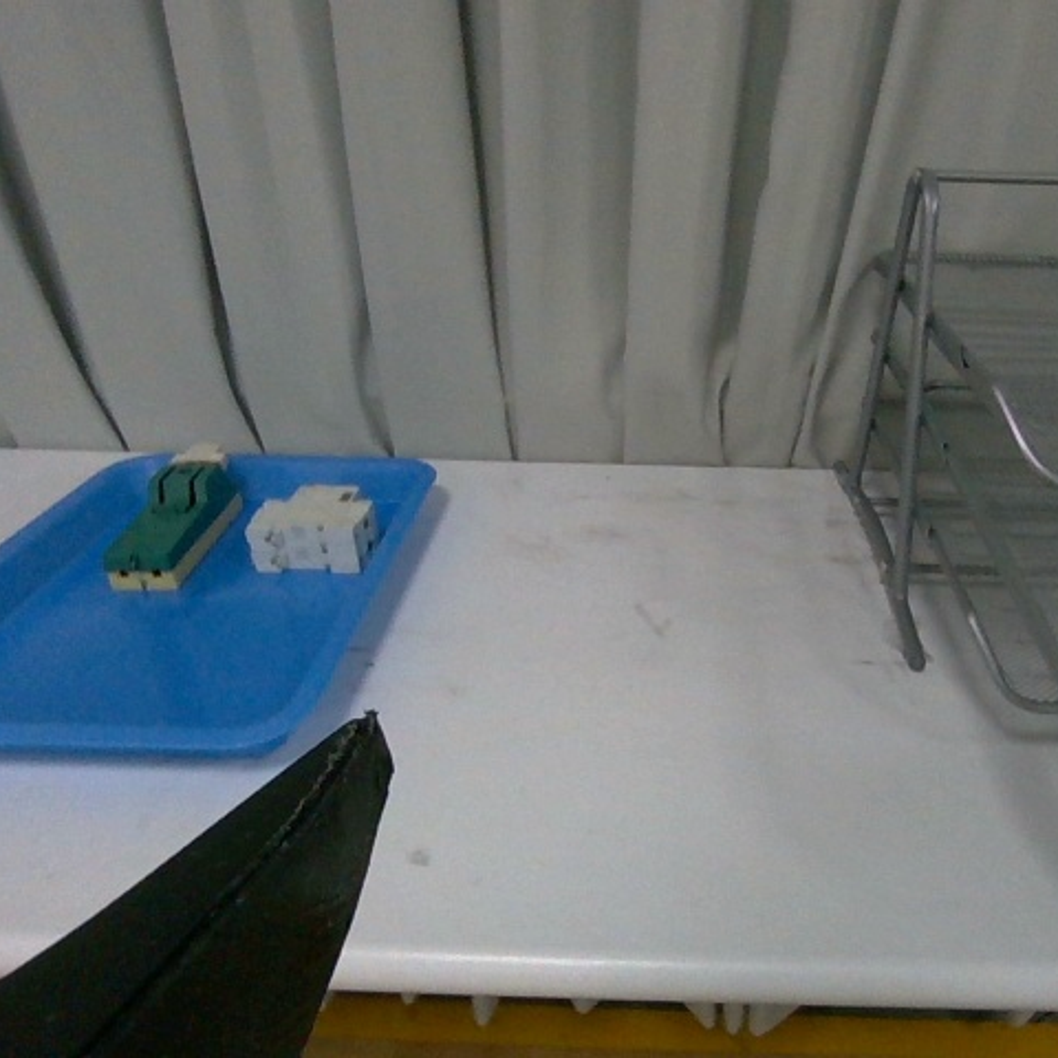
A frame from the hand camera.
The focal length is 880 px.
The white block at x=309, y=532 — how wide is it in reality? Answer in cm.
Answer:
About 8.9 cm
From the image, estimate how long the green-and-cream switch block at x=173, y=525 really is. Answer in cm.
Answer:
About 12.0 cm
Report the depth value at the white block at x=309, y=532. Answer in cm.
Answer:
About 60.9 cm
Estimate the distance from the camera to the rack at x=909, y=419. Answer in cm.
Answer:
About 54.5 cm
